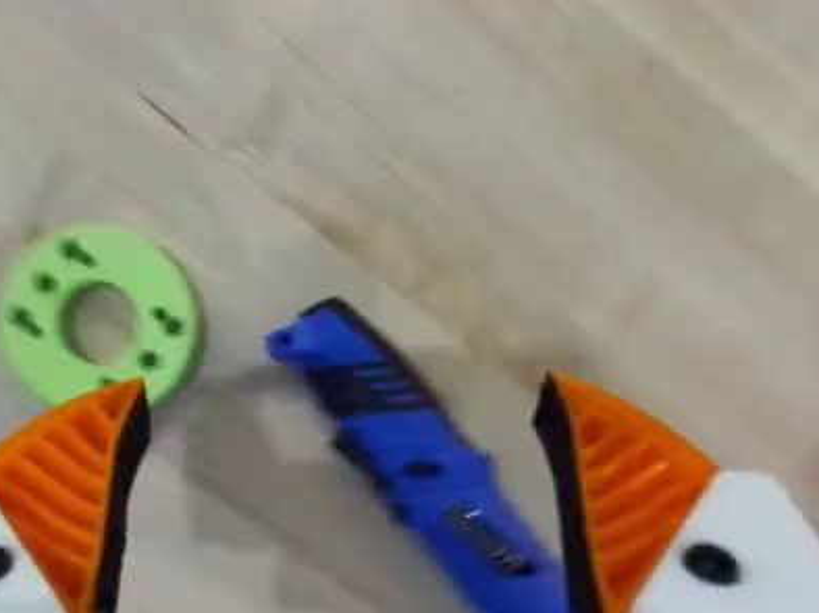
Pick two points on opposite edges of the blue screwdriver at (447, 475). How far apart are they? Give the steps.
Physical size ≈ 5.1 cm
Edges: (395, 520), (479, 449)
Size in pixels = sqrt((479 - 395)^2 + (520 - 449)^2) = 110 px
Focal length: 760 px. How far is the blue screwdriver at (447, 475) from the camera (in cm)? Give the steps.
Distance from the camera = focal length * physical size / size in pixels = 760 * 5.1 / 110 = 35.2 cm
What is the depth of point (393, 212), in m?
0.382
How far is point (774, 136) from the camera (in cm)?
40.3
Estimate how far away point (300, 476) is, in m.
0.377
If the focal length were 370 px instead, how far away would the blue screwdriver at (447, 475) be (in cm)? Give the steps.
Distance from the camera = focal length * physical size / size in pixels = 370 * 5.1 / 110 = 17.2 cm
